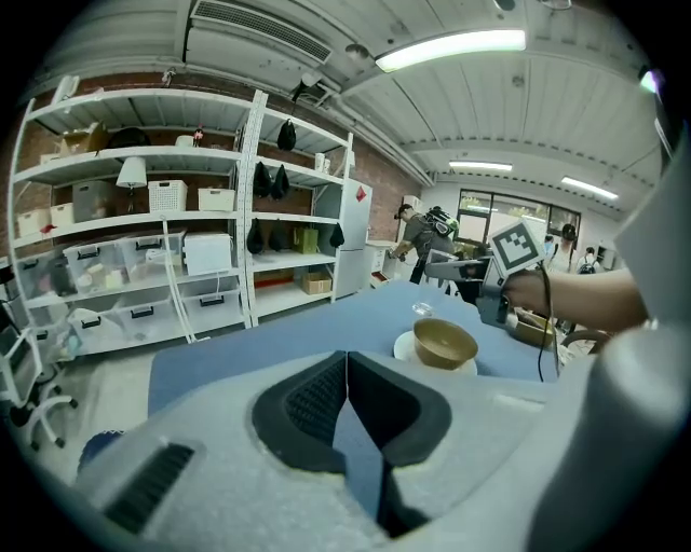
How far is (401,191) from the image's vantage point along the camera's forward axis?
3647 mm

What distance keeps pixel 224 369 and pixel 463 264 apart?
39.2cm

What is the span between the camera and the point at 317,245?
2087mm

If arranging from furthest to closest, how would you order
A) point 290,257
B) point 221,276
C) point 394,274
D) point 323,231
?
point 394,274, point 323,231, point 290,257, point 221,276

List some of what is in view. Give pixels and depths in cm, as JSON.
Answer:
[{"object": "plate", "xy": [405, 347], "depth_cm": 26.7}, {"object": "bowl", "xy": [446, 343], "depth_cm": 27.9}]

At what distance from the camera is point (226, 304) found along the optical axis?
3.478 ft

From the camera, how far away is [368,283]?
2.700 metres

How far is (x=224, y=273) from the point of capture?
100.7cm

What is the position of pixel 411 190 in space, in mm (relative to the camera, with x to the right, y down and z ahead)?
(1828, -2297, 4021)

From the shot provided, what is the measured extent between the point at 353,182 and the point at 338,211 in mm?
402

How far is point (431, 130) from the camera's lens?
206.2 cm

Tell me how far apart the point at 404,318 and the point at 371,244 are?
230.0 cm

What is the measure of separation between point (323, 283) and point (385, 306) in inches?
57.07

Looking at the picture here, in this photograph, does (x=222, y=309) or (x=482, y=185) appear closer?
(x=222, y=309)

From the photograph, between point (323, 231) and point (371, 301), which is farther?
point (323, 231)

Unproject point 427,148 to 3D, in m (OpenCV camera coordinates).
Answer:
(1.600, -2.466, 2.535)

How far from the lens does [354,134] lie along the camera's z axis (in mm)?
2168

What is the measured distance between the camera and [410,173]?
11.427ft
